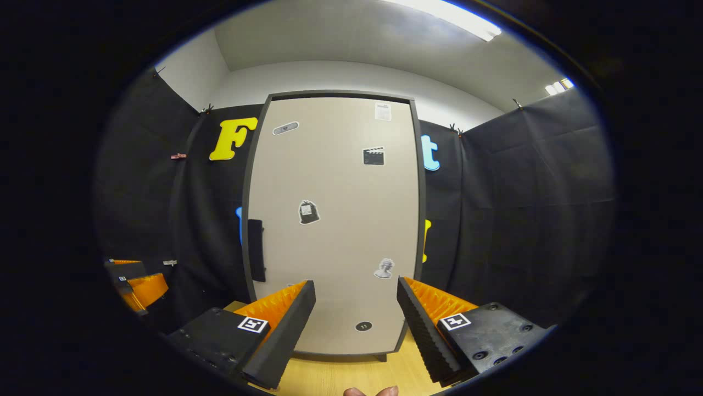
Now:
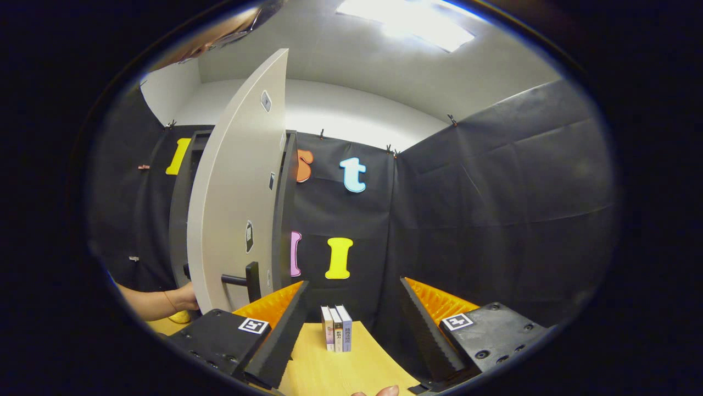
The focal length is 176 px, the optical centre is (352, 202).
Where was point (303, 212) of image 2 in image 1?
hidden
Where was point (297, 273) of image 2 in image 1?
hidden
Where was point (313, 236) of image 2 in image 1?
hidden
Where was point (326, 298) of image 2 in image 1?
hidden
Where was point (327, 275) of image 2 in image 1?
hidden
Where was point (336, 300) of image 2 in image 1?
hidden
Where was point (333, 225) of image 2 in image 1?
hidden
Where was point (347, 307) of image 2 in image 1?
hidden
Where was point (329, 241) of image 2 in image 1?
hidden
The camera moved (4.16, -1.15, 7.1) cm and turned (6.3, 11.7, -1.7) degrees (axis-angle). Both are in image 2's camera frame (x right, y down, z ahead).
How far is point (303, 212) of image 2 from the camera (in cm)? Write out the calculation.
Same point in image 1: hidden, so can't triangulate
Estimated depth: about 106.1 cm
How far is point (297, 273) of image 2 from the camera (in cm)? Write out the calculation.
Same point in image 1: hidden, so can't triangulate
Estimated depth: about 96.3 cm
